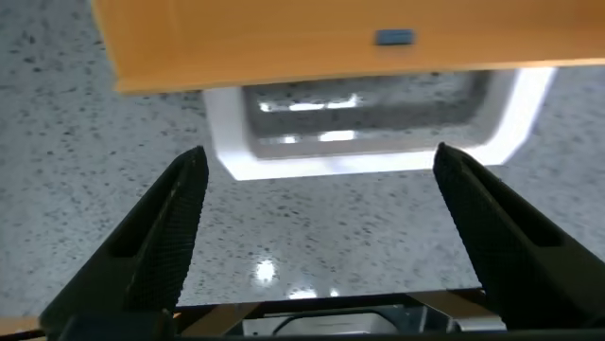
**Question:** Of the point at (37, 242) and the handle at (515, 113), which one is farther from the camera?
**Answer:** the point at (37, 242)

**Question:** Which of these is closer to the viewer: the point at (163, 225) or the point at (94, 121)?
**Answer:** the point at (163, 225)

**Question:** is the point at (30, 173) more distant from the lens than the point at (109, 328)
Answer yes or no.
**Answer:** yes

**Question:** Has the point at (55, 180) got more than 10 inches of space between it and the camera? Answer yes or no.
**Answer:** no

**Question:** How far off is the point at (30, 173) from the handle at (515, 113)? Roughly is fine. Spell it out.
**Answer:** ten inches

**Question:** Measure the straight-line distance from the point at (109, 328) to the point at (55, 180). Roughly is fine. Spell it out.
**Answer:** seven inches

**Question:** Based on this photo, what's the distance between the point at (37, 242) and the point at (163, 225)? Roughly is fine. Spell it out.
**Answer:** seven inches

